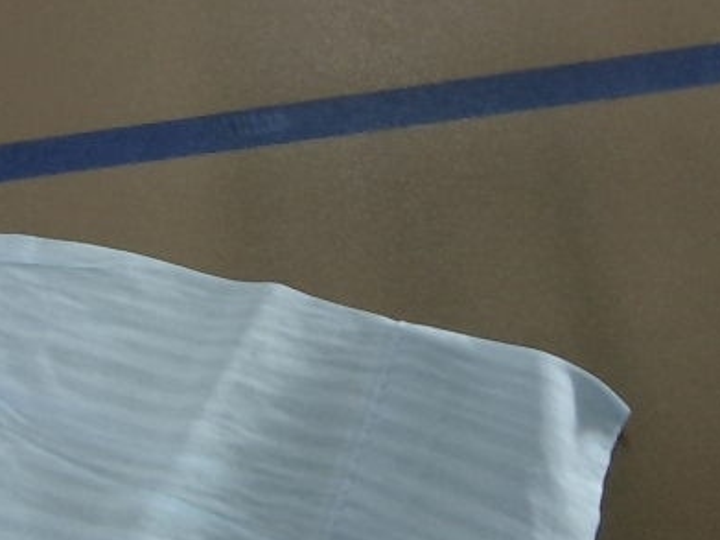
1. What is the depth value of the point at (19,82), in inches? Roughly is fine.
Approx. 8 inches
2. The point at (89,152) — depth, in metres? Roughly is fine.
Approx. 0.20 metres
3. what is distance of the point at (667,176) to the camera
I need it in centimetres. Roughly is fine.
Approx. 19 centimetres
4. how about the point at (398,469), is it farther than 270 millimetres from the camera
No
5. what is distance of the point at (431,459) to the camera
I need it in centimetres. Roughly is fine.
Approx. 17 centimetres
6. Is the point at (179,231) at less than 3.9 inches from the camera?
No
